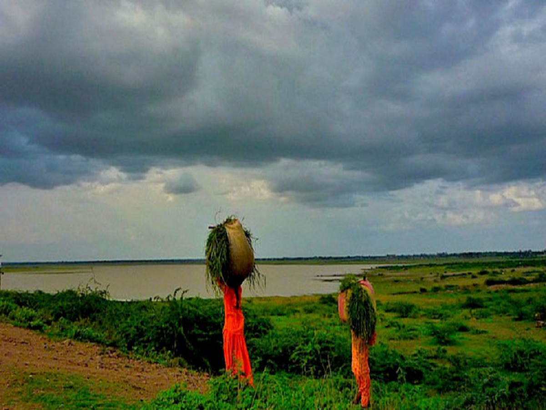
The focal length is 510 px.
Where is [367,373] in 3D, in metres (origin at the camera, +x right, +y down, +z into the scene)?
(1.46, 2.60, 7.94)

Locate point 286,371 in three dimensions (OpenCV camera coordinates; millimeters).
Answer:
(306, 3670, 11312)

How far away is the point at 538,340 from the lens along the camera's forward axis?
54.1 feet

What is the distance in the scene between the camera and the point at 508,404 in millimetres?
8711

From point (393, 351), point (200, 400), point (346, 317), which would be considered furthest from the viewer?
point (393, 351)

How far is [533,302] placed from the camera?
81.2 ft

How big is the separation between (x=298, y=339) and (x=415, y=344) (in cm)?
655

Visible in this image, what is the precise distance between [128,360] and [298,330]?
4.83m

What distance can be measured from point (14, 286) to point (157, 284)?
15090 mm

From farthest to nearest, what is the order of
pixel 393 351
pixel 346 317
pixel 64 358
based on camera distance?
pixel 393 351 > pixel 64 358 > pixel 346 317

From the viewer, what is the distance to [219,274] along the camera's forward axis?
779 cm

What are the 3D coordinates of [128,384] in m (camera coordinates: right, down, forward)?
(-2.34, 2.90, 8.31)

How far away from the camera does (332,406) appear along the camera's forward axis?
722cm

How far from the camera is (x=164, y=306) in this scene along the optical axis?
12.5m

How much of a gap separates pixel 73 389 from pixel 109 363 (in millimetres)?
2201

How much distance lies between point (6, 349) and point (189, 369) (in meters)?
3.52

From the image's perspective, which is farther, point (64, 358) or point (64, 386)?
point (64, 358)

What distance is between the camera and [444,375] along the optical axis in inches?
444

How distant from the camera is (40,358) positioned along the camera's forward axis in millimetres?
9133

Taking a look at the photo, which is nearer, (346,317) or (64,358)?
(346,317)

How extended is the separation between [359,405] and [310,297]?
3150cm

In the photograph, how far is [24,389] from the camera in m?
7.27
